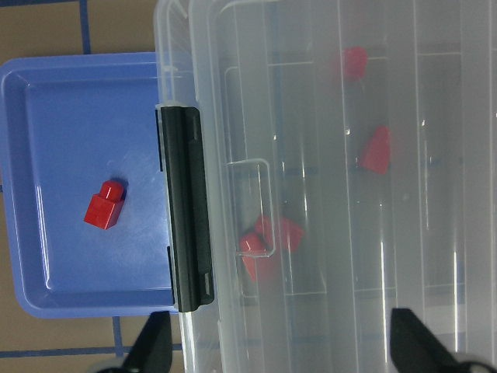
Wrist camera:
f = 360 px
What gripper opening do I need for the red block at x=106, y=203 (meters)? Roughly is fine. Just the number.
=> 0.04
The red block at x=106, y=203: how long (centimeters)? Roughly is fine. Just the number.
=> 6
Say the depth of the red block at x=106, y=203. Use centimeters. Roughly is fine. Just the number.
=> 45
